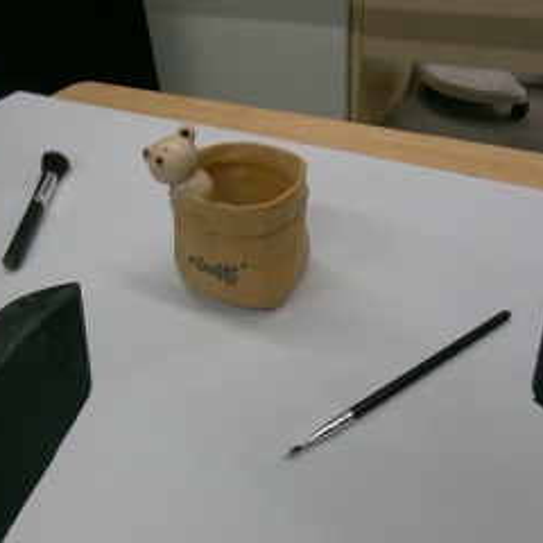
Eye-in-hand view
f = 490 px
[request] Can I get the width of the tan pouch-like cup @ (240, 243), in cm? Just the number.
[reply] 7.3
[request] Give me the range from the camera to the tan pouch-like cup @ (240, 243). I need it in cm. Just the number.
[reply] 26.3
